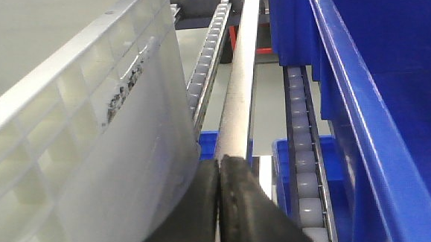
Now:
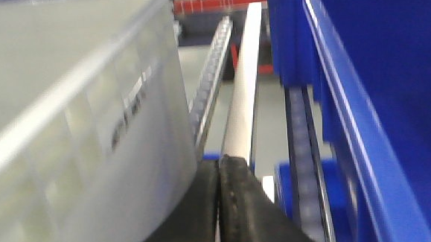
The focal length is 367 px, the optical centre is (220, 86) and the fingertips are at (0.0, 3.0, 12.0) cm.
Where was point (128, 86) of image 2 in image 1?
[124, 61]
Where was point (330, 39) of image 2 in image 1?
[331, 17]
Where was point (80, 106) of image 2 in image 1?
[74, 78]
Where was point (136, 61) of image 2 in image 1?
[132, 37]
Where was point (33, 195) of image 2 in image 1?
[25, 163]
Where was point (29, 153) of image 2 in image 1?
[21, 123]
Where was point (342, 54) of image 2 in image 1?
[342, 32]
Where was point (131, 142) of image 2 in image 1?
[127, 115]
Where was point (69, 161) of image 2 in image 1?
[63, 132]
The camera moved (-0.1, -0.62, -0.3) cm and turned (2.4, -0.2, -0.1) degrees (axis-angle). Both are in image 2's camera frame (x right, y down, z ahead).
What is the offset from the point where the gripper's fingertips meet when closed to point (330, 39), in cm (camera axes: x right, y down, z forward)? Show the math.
In image 1: (331, 17)
Lens distortion: small
Corrected for the turn = (331, 17) rotated by (-2.4, 0.2, 0.1) degrees = (332, 33)
Disparity in y = 33 - 39 = -6 px, too small to triangulate
Depth by eye ≈ 33.8 cm
Right of the camera = (x - centre x) × depth / focal length = (330 - 220) × 33.8 / 367 = 10.1 cm
Down from the camera = (y - centre y) × depth / focal length = (39 - 86) × 33.8 / 367 = -4.3 cm
From the fingertips = (right, down, depth) - fingertips = (10.1, -4.3, 33.8) - (0.0, 3.0, 12.0) = (10.1, -7.3, 21.8) cm
Between the fingers? no
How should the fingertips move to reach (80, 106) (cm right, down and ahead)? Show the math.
In image 1: (74, 78)
Lens distortion: small
Corrected for the turn = (74, 78) rotated by (-2.4, 0.2, 0.1) degrees = (75, 93)
Disparity in y = 93 - 106 = -13 px
Pixels from centre = 93 - 86 = 7 px
Depth = (focal length × move down - pixels from centre × move ahead) / disparity = (367 × (-0.62) - 7 × (-0.3)) / (-13) = (-227.54 - (-2.1)) / (-13) = -225.44 / (-13) = 17.3 cm
Right of the camera = (x - centre x) × depth / focal length = (80 - 220) × 17.3 / 367 = -6.6 cm
Down from the camera = (y - centre y) × depth / focal length = (106 - 86) × 17.3 / 367 = 0.9 cm
From the fingertips = (right, down, depth) - fingertips = (-6.6, 0.9, 17.3) - (0.0, 3.0, 12.0) = (-6.6, -2.1, 5.3) cm
Between the fingers? no
